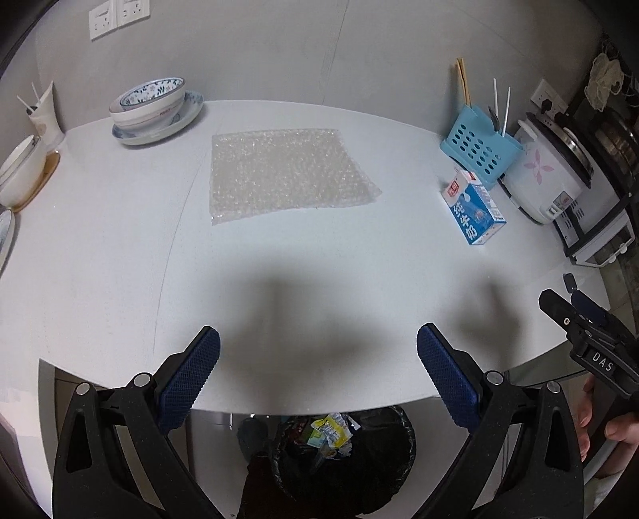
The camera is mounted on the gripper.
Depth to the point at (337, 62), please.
Roughly 0.37 meters from the viewpoint.
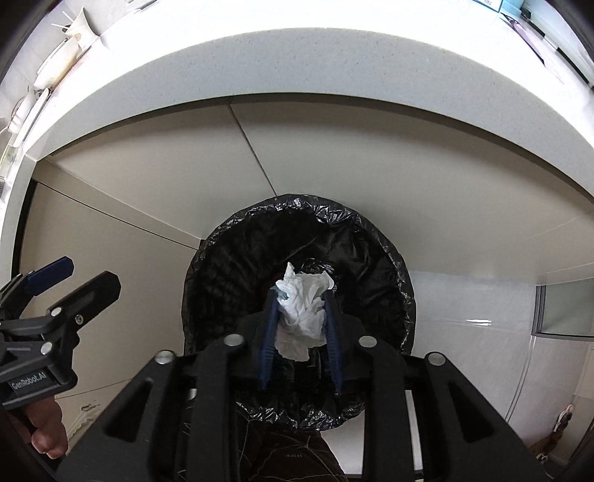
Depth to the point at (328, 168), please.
Roughly 0.20 meters from the viewpoint.
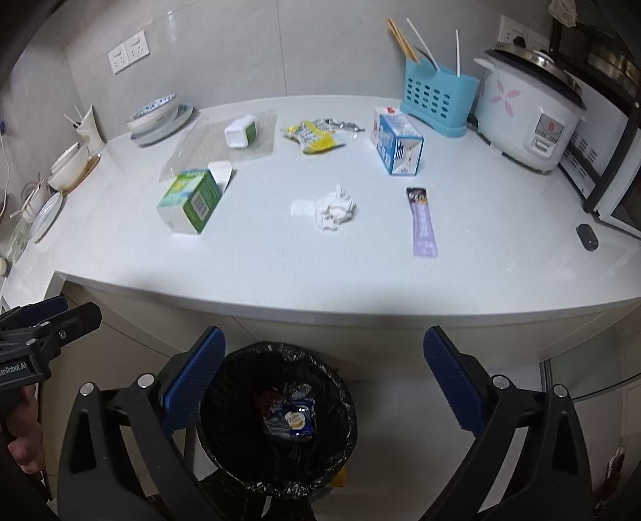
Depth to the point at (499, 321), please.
Roughly 0.22 meters from the viewpoint.
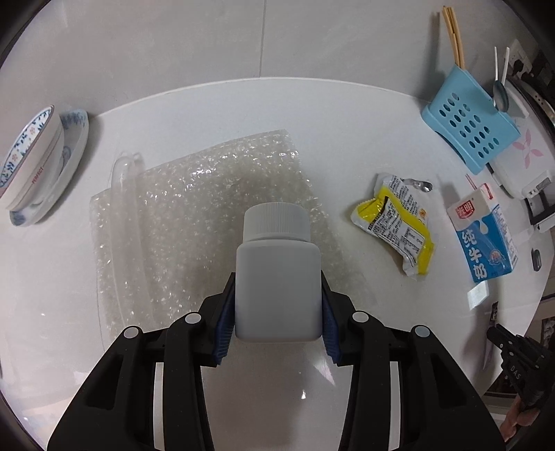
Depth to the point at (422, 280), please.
Roughly 0.18 meters from the viewpoint.
